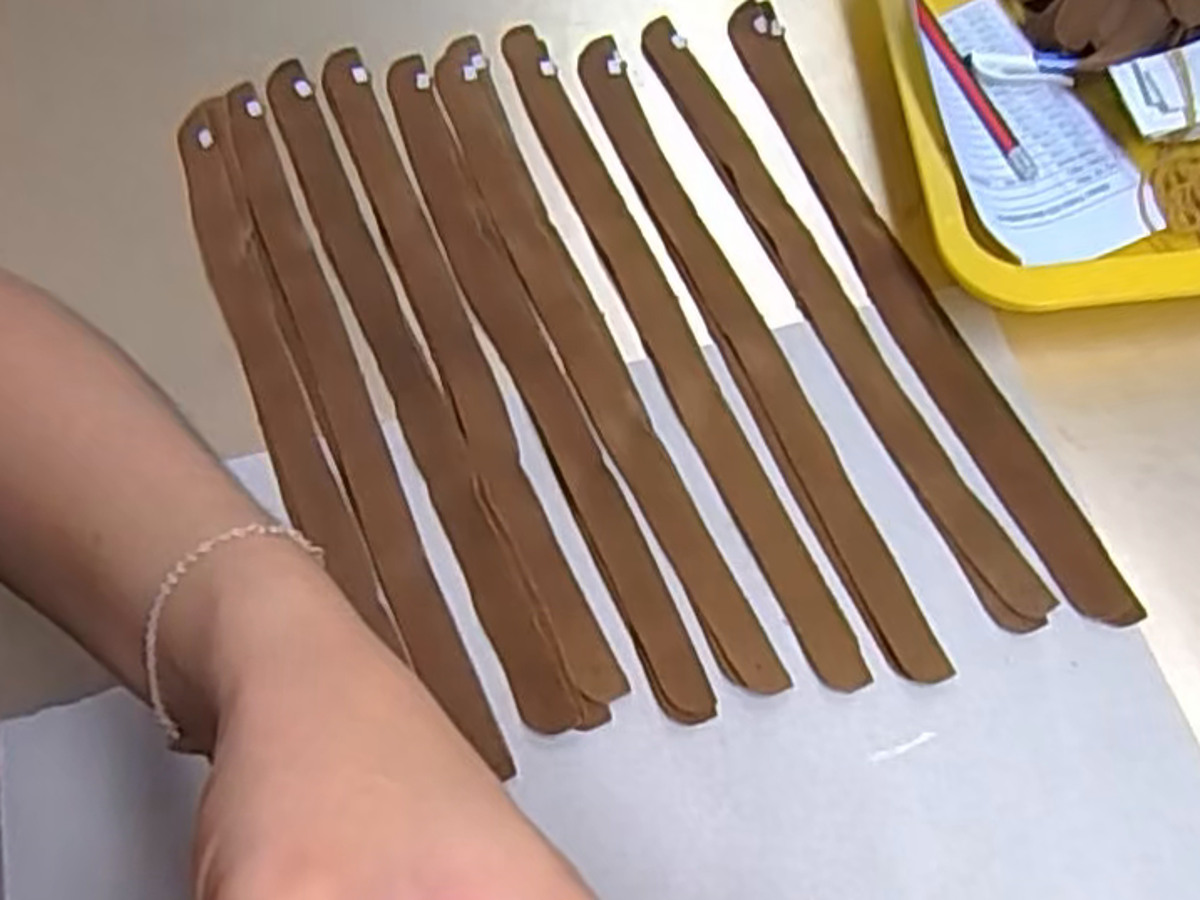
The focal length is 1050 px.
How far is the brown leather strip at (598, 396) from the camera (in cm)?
43.2
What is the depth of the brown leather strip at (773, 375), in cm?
43.9
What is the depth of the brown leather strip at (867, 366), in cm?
44.6
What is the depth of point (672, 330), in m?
0.436
